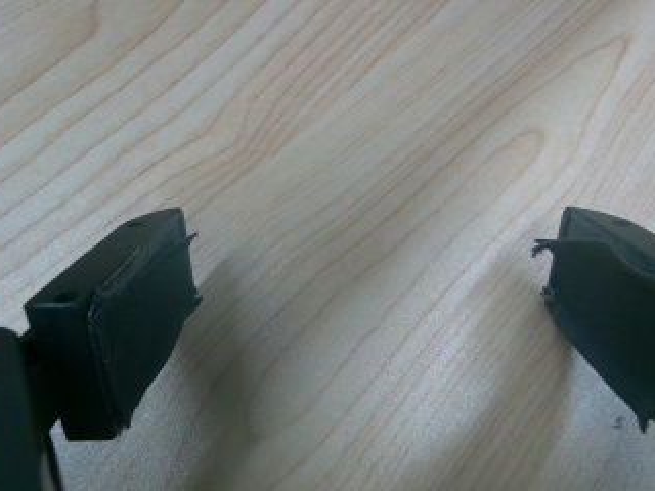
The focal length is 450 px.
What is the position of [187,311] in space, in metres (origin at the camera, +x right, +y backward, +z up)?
(-0.030, -0.098, -0.014)

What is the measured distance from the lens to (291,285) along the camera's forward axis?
0.345 feet

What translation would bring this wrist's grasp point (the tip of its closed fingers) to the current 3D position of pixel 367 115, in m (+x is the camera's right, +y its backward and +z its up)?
(-0.002, -0.012, 0.038)

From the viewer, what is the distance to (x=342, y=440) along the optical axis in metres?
0.09

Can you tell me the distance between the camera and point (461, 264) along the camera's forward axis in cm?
10.6

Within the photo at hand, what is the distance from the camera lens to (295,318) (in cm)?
10.2

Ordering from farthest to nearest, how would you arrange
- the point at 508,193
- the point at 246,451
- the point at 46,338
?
the point at 508,193, the point at 246,451, the point at 46,338

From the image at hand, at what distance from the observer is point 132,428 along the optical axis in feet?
0.31

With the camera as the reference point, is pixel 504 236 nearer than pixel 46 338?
No

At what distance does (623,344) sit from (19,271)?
130mm

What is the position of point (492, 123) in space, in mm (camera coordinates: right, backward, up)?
(46, -121, 34)

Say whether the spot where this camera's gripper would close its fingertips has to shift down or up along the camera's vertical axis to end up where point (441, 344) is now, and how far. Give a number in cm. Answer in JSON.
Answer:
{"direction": "down", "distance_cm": 2.0}

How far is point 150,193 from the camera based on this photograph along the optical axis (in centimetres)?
11.6

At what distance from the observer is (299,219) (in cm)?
11.2

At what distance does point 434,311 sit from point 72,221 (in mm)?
92

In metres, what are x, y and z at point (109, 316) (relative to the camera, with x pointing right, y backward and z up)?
(-0.032, -0.065, -0.010)

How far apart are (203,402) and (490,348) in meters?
0.06

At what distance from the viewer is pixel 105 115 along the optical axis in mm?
126

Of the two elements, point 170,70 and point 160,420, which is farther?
point 170,70

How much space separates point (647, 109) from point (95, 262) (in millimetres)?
144

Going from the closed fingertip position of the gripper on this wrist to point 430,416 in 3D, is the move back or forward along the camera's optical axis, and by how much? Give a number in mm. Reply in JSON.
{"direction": "back", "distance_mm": 18}

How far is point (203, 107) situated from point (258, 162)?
2.5 cm

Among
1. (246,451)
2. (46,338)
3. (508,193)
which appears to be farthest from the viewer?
(508,193)

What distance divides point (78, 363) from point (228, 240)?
51 millimetres

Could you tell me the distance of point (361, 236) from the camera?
110 mm

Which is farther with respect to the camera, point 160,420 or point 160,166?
point 160,166

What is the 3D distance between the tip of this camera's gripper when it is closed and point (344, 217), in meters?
0.01
